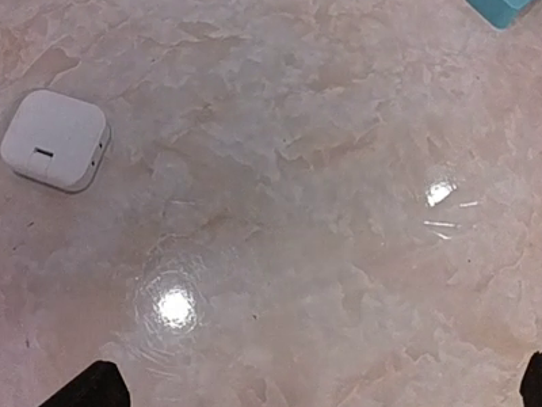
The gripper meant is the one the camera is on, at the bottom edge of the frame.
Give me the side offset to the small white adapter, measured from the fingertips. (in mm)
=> Left 162 millimetres.
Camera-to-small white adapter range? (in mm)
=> 270 millimetres.
